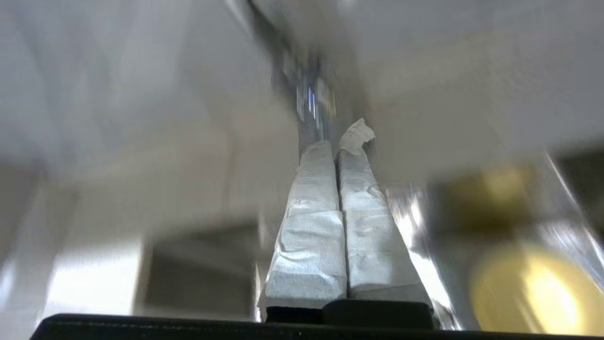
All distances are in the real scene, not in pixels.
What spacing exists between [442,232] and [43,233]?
52.9cm

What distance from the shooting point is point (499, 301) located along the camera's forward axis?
14.38 inches

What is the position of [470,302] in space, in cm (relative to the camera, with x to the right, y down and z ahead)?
(21.0, 16.5, 37.7)

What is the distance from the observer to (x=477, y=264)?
390mm

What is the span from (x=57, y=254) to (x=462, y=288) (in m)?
0.509

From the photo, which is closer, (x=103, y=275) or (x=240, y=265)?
(x=103, y=275)

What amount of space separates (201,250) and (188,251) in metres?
0.022

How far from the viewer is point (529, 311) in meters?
0.349

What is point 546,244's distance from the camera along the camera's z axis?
366mm

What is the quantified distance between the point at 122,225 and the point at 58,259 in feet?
0.310

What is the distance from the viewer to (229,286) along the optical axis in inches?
18.00

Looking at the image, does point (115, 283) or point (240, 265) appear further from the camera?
point (240, 265)

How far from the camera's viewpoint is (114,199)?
0.395m

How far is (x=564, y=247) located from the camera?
14.06 inches

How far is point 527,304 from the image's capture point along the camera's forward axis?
13.88 inches

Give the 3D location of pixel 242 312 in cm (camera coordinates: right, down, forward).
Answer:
(-9.4, 21.9, 47.1)

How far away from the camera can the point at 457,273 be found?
15.62 inches

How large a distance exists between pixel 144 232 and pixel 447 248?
1.273ft

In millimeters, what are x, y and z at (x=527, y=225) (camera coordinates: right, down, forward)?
(284, 68, 380)

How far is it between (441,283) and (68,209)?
1.658ft
